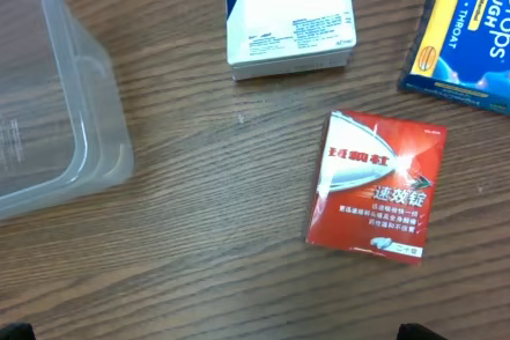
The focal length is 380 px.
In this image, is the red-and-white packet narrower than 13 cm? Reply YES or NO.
YES

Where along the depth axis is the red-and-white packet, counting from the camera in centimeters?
23.4 cm

